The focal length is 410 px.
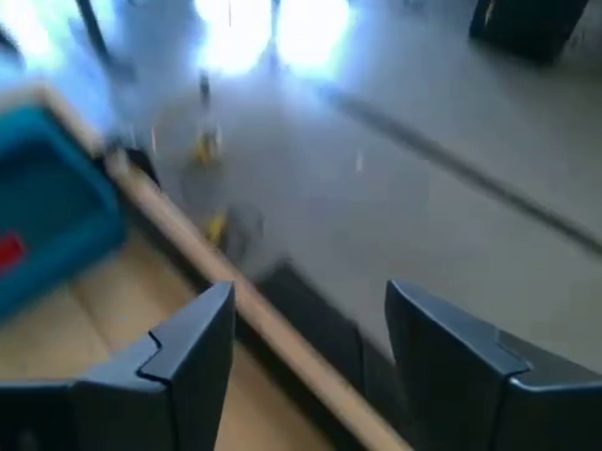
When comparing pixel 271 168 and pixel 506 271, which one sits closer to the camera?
pixel 506 271

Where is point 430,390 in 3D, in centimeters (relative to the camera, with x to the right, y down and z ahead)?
(2.6, 3.3, 8.4)

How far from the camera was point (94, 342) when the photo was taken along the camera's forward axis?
37.5cm

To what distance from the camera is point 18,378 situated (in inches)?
13.79

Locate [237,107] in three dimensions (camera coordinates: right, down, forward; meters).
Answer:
(-0.321, -0.595, 2.037)

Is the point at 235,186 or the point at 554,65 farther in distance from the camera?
the point at 554,65

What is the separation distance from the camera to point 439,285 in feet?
4.75

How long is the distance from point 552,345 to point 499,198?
0.63 m

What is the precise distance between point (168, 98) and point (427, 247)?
1.47 metres

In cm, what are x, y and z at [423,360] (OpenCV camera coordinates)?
(2.5, 2.8, 8.7)

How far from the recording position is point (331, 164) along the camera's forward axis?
1.80 m

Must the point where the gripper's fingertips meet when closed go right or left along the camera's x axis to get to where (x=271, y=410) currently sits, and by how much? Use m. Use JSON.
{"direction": "left", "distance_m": 0.029}

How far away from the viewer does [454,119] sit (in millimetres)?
2038

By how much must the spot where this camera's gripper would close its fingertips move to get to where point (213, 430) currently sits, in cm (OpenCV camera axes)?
(-2.1, 2.3, -2.7)

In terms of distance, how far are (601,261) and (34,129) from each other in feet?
5.87

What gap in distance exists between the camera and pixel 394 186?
1735mm

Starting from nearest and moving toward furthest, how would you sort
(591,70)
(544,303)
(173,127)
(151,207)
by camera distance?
(151,207) → (544,303) → (173,127) → (591,70)

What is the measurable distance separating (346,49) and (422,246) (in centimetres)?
141.4

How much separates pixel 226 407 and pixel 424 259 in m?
1.27

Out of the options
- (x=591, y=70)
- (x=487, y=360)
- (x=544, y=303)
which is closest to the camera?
(x=487, y=360)

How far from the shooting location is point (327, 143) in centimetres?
189.2

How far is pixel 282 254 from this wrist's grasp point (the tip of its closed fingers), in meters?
1.39

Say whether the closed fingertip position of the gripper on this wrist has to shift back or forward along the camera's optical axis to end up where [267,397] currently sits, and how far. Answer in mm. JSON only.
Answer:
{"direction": "forward", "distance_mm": 244}

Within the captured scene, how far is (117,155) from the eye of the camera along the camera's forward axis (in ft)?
1.67

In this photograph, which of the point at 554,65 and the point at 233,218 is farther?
the point at 554,65

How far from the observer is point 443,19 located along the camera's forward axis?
2625 mm

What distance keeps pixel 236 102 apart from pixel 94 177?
171.6cm
